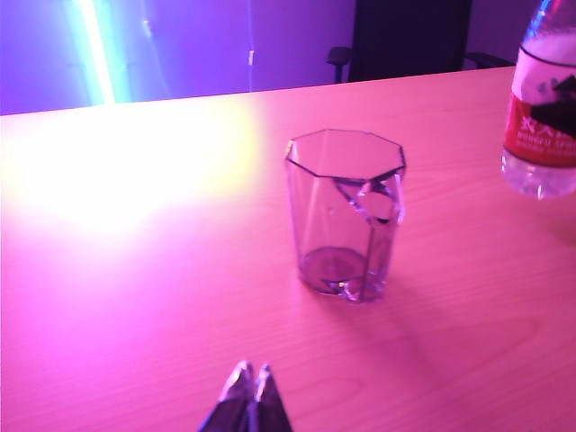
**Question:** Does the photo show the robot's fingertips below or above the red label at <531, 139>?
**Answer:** In the photo, the robot's fingertips are below the red label at <531, 139>.

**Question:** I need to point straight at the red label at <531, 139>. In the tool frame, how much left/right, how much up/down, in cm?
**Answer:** It's 20.3 centimetres to the right and 3.1 centimetres down.

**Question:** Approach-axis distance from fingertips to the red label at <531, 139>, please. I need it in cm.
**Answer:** Around 26.9 centimetres to go.

